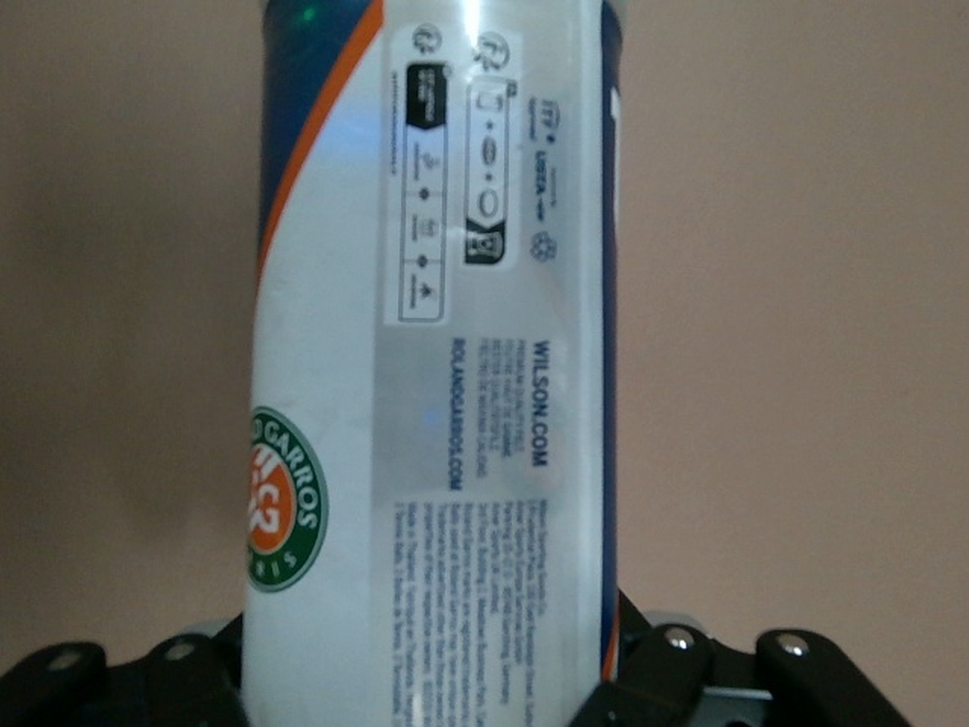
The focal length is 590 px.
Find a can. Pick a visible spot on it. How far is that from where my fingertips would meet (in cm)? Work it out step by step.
Where the fingertips would meet: pixel (449, 579), depth ≈ 16.4 cm
Can: pixel (432, 488), depth ≈ 8.7 cm
Ahead = object depth - fingertip depth = 8.7 - 16.4 = -7.7 cm
Right of the fingertips ≈ 0.2 cm
Down from the fingertips ≈ -4.1 cm
Total distance = sqrt(ahead^2 + right^2 + down^2) = sqrt((-7.7)^2 + 0.2^2 + (-4.1)^2) = 8.7 cm
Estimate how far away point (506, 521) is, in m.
0.089
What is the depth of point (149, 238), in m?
0.174
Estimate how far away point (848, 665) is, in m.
0.096
